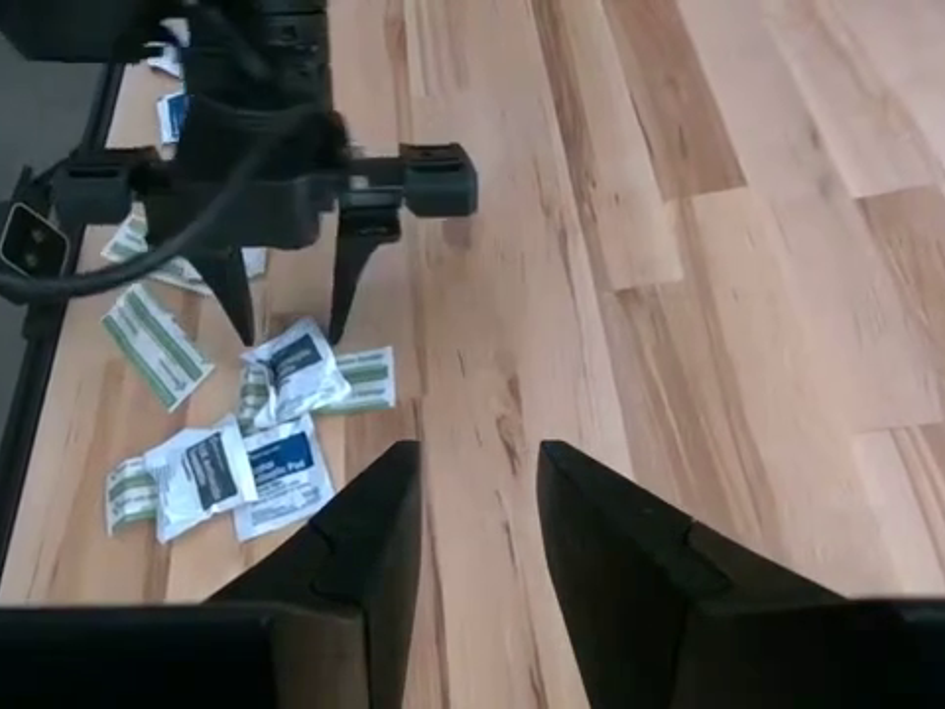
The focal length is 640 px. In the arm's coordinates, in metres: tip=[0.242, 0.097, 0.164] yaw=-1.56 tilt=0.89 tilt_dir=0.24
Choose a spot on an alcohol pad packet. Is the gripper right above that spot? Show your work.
Alcohol pad packet: at (286, 455)
Spot straight below the gripper: (570, 600)
Offset right in the image ~ -0.128 m
Offset up in the image ~ 0.068 m
Image right, in the arm's axes = (cos(yaw), sin(yaw)) = (cos(-1.56), sin(-1.56)) = (0.011, -1.000)
Image up, in the arm's axes = (-sin(yaw), cos(yaw)) = (1.000, 0.011)
Move = offset right * image right + offset up * image up = -0.128 * (0.011, -1.000) + 0.068 * (1.000, 0.011) = (0.067, 0.129) m
Goal = tip + move = (0.242, 0.097) + (0.067, 0.129) = (0.309, 0.226) m
Length of the move = sqrt(0.067**2 + 0.129**2) = 0.145 m
Lined up (within 0.02 m)? 0.145 >= 0.02, so no
